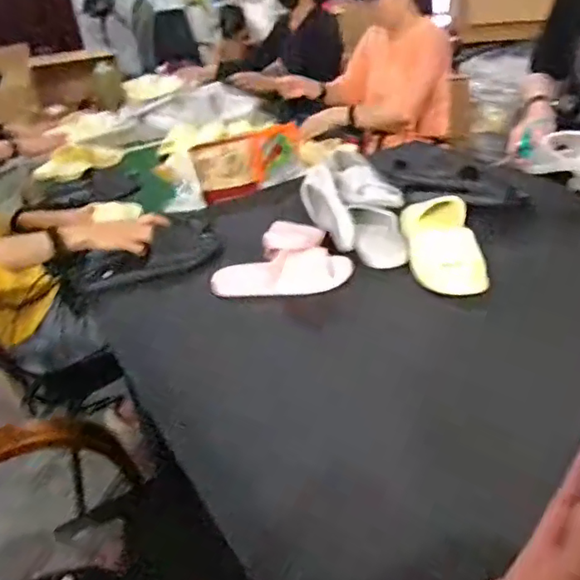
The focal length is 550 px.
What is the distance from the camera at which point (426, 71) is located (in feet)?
5.225

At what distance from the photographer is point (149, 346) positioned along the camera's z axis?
4.320 ft

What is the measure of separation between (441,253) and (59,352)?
0.937 meters

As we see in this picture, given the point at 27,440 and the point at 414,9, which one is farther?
the point at 414,9

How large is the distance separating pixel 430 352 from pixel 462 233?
21.9 centimetres

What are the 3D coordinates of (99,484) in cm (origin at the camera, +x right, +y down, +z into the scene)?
(-52.5, 53.3, 156.5)

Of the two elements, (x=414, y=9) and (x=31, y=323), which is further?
(x=414, y=9)

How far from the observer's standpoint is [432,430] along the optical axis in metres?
0.972

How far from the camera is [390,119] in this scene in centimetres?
159.1

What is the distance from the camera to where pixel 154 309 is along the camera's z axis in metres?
1.287

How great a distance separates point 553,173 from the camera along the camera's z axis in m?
0.999

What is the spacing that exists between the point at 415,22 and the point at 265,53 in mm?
1217

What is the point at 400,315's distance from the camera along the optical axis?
949 millimetres

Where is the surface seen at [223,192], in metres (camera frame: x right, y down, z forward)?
(-0.159, -0.238, 1.319)

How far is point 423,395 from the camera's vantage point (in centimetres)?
97.7

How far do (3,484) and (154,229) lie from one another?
99.2 cm

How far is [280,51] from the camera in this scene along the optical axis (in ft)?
8.562

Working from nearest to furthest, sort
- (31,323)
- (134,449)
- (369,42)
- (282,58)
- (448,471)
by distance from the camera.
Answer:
(448,471) < (31,323) < (134,449) < (369,42) < (282,58)

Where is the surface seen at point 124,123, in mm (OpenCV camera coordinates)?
(-720, -733, 2394)

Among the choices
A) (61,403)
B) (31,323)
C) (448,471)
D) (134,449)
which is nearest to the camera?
(448,471)

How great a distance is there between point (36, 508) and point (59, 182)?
0.970 metres

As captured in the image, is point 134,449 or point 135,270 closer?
point 135,270

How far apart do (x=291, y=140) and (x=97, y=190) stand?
0.667 m
